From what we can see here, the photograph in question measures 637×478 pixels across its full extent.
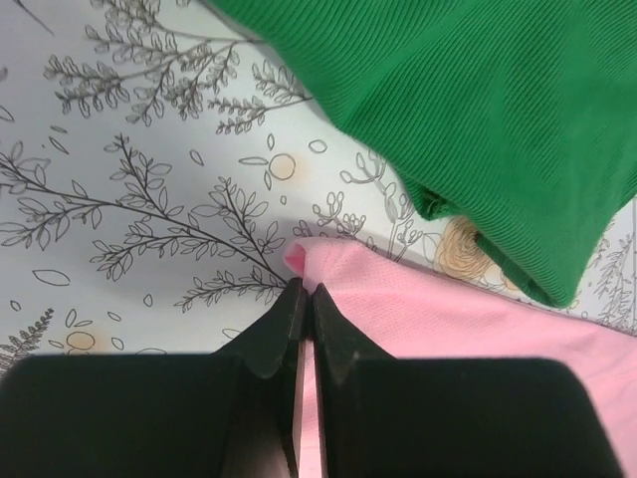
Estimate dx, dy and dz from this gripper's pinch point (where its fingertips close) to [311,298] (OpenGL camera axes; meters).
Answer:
(0.001, 0.000, 0.024)

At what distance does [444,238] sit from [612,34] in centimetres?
8.8

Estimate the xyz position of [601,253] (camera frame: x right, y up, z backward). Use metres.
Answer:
(0.157, -0.006, -0.208)

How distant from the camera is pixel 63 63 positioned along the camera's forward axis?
0.10 meters

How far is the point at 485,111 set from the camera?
0.12m

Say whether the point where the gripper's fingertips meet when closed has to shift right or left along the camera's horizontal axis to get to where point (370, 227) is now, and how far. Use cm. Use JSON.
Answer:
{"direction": "right", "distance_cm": 2.5}

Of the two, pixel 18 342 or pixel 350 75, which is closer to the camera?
pixel 350 75

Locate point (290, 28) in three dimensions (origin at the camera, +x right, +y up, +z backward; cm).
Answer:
(-0.5, 5.1, -9.3)

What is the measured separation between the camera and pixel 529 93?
12.1 centimetres

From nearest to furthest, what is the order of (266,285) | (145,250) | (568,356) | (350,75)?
1. (350,75)
2. (145,250)
3. (266,285)
4. (568,356)

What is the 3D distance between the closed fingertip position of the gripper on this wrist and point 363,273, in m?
0.02

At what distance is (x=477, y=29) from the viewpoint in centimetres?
11.1

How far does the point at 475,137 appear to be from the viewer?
0.397 ft

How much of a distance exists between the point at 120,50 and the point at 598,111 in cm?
15.4

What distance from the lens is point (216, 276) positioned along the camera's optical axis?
14.2 cm

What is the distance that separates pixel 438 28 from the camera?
10.4 centimetres

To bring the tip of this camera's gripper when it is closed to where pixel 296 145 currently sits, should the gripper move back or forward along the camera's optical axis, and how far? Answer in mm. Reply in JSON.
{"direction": "back", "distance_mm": 20}

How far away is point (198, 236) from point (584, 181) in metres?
0.14

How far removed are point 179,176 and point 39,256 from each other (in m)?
0.05

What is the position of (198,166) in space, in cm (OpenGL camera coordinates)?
(-3.5, 2.4, -12.2)

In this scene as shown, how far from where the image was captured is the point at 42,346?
13.3 cm

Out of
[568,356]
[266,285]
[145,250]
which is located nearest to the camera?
[145,250]

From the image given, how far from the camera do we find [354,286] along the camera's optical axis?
158mm

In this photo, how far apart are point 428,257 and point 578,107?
0.08 m

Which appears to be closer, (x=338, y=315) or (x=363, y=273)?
(x=338, y=315)

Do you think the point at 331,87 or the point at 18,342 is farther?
the point at 18,342

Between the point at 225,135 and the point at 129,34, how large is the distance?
0.118 ft
